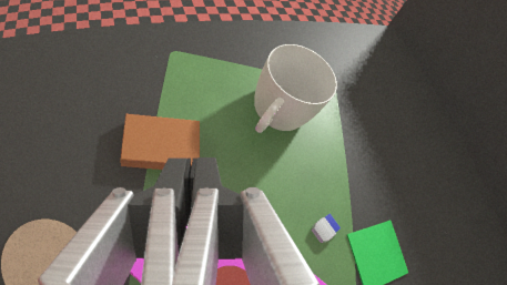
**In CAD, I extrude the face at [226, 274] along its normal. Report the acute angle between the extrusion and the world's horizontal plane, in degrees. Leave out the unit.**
90

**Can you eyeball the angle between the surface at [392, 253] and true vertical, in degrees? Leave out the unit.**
90

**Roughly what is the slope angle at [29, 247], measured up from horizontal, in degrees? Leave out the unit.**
0

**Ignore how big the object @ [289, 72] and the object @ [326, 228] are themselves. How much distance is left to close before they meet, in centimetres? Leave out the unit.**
12.0

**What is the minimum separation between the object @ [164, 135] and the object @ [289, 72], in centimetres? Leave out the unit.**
6.7

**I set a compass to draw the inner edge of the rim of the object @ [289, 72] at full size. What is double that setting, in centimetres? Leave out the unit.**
9.2

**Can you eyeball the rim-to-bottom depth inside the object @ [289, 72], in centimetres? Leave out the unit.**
7.6

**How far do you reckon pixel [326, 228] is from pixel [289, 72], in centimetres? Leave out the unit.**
22.1

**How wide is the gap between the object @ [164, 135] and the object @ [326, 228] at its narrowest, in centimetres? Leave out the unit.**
15.3

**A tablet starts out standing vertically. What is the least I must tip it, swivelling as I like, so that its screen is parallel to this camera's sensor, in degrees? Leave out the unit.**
56

